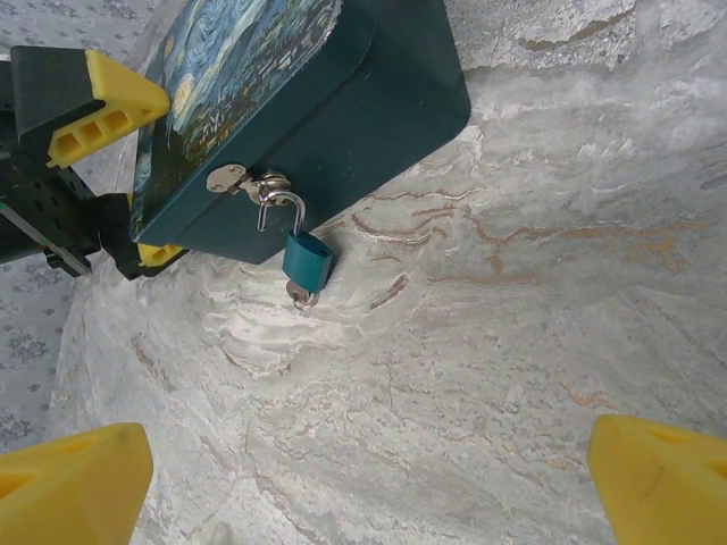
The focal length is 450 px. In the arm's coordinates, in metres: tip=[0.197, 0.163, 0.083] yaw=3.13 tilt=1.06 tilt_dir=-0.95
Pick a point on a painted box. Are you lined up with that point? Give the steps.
Painted box: pixel (341, 114)
Where the gripper would land if lowered vertically: (531, 433)
Error right in the picture ≈ -0.029 m
Error up in the picture ≈ 0.111 m
Picture right, in the arm's axes = (cos(yaw), sin(yaw)) = (cos(3.13), sin(3.13)) = (-1.000, 0.012)
Picture up, in the arm's axes = (-sin(yaw), cos(yaw)) = (-0.012, -1.000)
Move = error right × picture right + error up × picture up = -0.029 × (-1.000, 0.012) + 0.111 × (-0.012, -1.000) = (0.028, -0.111) m
Goal = tip + move = (0.197, 0.163) + (0.028, -0.111) = (0.225, 0.052) m
Length of the move = √(0.028² + (-0.111)²) = 0.114 m
Lined up (within 0.02 m)? 0.114 ≥ 0.02, so no
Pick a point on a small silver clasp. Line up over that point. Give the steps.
Small silver clasp: pixel (233, 178)
Where the gripper would land if lowered vertically: (531, 433)
Error right in the picture ≈ -0.079 m
Error up in the picture ≈ 0.101 m
Picture right, in the arm's axes = (cos(yaw), sin(yaw)) = (cos(3.13), sin(3.13)) = (-1.000, 0.012)
Picture up, in the arm's axes = (-sin(yaw), cos(yaw)) = (-0.012, -1.000)
Move = error right × picture right + error up × picture up = -0.079 × (-1.000, 0.012) + 0.101 × (-0.012, -1.000) = (0.078, -0.102) m
Goal = tip + move = (0.197, 0.163) + (0.078, -0.102) = (0.275, 0.061) m
Length of the move = √(0.078² + (-0.102)²) = 0.128 m
Lined up before moving (within 0.02 m)? 0.128 ≥ 0.02, so no
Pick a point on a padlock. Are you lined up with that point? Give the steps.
Padlock: pixel (308, 259)
Where the gripper would land if lowered vertically: (531, 433)
Error right in the picture ≈ -0.089 m
Error up in the picture ≈ 0.079 m
Picture right, in the arm's axes = (cos(yaw), sin(yaw)) = (cos(3.13), sin(3.13)) = (-1.000, 0.012)
Picture up, in the arm's axes = (-sin(yaw), cos(yaw)) = (-0.012, -1.000)
Move = error right × picture right + error up × picture up = -0.089 × (-1.000, 0.012) + 0.079 × (-0.012, -1.000) = (0.088, -0.080) m
Goal = tip + move = (0.197, 0.163) + (0.088, -0.080) = (0.285, 0.083) m
Length of the move = √(0.088² + (-0.080)²) = 0.119 m
Lined up (within 0.02 m)? 0.119 ≥ 0.02, so no
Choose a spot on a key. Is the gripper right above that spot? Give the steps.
Key: pixel (301, 298)
Where the gripper would land if lowered vertically: (531, 433)
Error right in the picture ≈ -0.115 m
Error up in the picture ≈ 0.069 m
Picture right, in the arm's axes = (cos(yaw), sin(yaw)) = (cos(3.13), sin(3.13)) = (-1.000, 0.012)
Picture up, in the arm's axes = (-sin(yaw), cos(yaw)) = (-0.012, -1.000)
Move = error right × picture right + error up × picture up = -0.115 × (-1.000, 0.012) + 0.069 × (-0.012, -1.000) = (0.114, -0.070) m
Goal = tip + move = (0.197, 0.163) + (0.114, -0.070) = (0.311, 0.093) m
Length of the move = √(0.114² + (-0.070)²) = 0.134 m
Lined up (within 0.02 m)? 0.134 ≥ 0.02, so no
